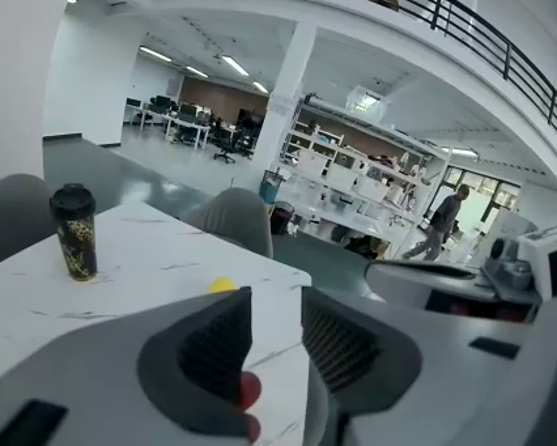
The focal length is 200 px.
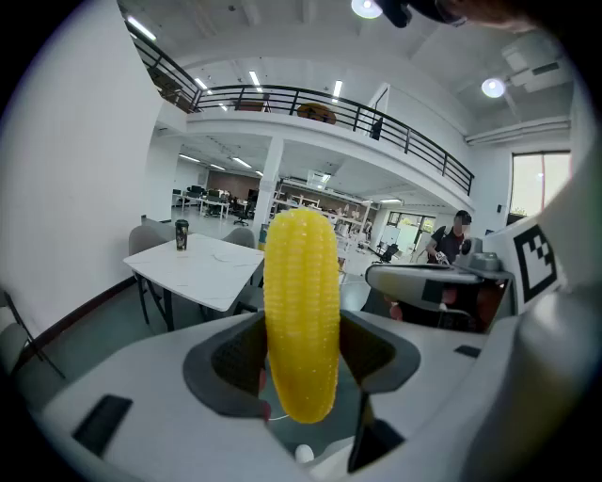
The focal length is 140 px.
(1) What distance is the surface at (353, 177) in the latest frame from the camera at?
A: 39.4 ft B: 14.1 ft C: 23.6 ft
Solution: B: 14.1 ft
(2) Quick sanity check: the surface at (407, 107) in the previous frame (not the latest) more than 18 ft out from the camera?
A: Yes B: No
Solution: B: No
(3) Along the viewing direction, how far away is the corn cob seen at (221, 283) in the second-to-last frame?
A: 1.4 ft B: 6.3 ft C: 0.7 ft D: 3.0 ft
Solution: A: 1.4 ft
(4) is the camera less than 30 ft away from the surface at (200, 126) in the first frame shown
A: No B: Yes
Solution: B: Yes
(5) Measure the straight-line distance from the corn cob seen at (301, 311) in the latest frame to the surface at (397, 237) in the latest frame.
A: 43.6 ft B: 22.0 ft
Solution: B: 22.0 ft
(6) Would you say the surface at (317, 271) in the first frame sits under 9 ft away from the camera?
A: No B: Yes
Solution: B: Yes
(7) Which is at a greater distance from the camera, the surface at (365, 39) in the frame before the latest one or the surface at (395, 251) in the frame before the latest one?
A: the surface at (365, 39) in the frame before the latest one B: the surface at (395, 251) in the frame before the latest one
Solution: B: the surface at (395, 251) in the frame before the latest one
